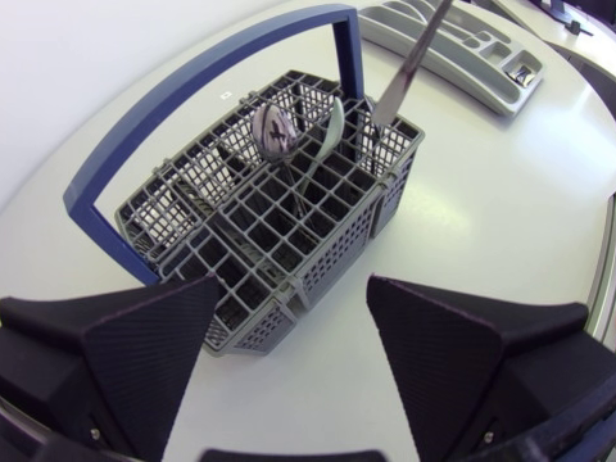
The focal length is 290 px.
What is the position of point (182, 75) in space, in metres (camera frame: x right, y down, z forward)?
(-0.056, -0.070, 0.109)

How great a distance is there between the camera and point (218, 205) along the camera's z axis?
0.629 feet

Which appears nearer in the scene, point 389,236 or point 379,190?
point 379,190

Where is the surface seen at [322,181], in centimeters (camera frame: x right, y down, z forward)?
(1.0, -3.4, 20.0)

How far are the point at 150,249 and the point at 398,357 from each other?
0.17m

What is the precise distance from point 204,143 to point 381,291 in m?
0.20

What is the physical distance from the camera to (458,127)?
0.36 meters

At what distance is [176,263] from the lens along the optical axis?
0.581 ft

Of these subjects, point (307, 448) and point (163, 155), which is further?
point (163, 155)

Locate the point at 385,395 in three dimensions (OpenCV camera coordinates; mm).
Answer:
(73, 153, 232)

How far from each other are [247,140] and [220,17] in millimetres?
583

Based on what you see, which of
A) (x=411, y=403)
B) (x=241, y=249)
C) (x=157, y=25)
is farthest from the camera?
(x=157, y=25)

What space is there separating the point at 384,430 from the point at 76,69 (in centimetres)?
76.6

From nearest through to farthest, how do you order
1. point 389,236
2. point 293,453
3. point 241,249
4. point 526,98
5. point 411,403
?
1. point 411,403
2. point 241,249
3. point 293,453
4. point 389,236
5. point 526,98

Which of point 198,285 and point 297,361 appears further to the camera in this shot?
point 297,361

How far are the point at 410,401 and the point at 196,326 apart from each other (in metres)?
0.07

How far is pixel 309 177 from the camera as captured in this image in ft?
0.65

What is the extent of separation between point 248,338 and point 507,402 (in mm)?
168

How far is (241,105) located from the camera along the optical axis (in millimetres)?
237

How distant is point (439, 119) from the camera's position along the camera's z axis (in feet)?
1.21

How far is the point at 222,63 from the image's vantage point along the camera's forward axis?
4.49 inches

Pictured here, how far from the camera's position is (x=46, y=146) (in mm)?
430

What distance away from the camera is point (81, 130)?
1.506ft
